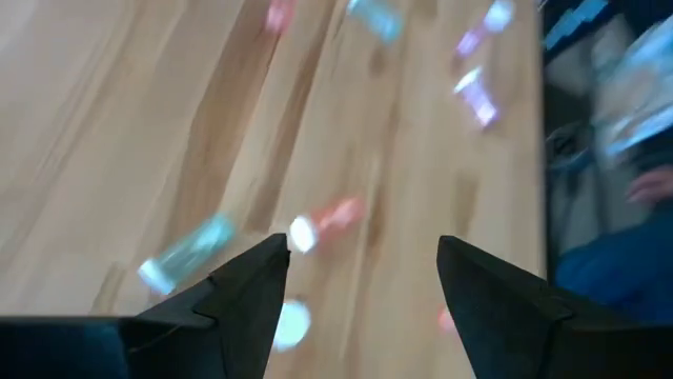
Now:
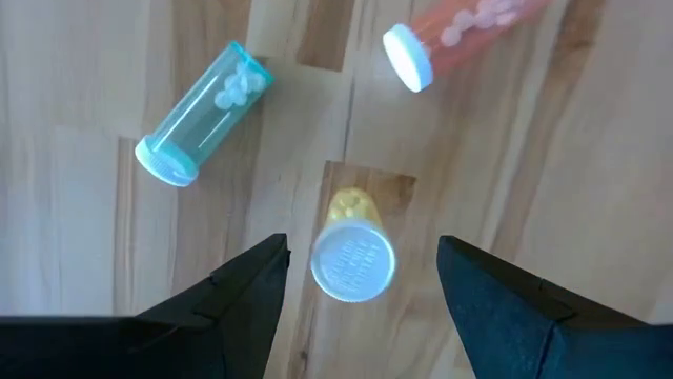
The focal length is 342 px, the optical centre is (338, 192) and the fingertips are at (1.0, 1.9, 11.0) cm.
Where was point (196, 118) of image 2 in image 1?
[181, 256]
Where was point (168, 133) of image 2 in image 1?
[160, 263]
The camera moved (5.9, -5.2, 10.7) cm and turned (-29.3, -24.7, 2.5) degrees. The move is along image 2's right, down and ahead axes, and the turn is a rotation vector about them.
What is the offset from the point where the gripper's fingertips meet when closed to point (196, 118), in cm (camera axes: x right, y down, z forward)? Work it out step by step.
In image 1: (181, 256)
Lens distortion: small
Without the rotation = (181, 256) rotated by (29.3, 24.7, -2.5) degrees = (338, 79)
Parallax in x = 338 - 196 = 142 px
Pixels from centre = 338 - 338 = 0 px
Depth = (focal length * move right - pixels from centre * move ahead) / parallax = (342 * 5.9 - 0 * 10.7) / 142 = (2017.8 - 0) / 142 = 2017.8 / 142 = 14.2 cm
Right of the camera = (x - centre x) * depth / focal length = (196 - 338) * 14.2 / 342 = -5.9 cm
Down from the camera = (y - centre y) * depth / focal length = (118 - 192) * 14.2 / 342 = -3.1 cm
Offset = (right, down, depth) - fingertips = (-5.9, -3.1, 14.2) - (1.0, 1.9, 11.0) = (-6.9, -5.0, 3.2) cm
Between the fingers? no
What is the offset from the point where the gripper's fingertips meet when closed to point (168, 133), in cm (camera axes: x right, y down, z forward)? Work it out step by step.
In image 1: (160, 263)
Lens distortion: small
Without the rotation = (160, 263) rotated by (29.3, 24.7, -2.5) degrees = (321, 87)
Parallax in x = 321 - 168 = 153 px
Pixels from centre = 321 - 338 = -17 px
Depth = (focal length * move right - pixels from centre * move ahead) / parallax = (342 * 5.9 - (-17) * 10.7) / 153 = (2017.8 - (-181.9)) / 153 = 2199.7 / 153 = 14.4 cm
Right of the camera = (x - centre x) * depth / focal length = (168 - 338) * 14.4 / 342 = -7.2 cm
Down from the camera = (y - centre y) * depth / focal length = (133 - 192) * 14.4 / 342 = -2.5 cm
Offset = (right, down, depth) - fingertips = (-7.2, -2.5, 14.4) - (1.0, 1.9, 11.0) = (-8.2, -4.4, 3.4) cm
Between the fingers? no
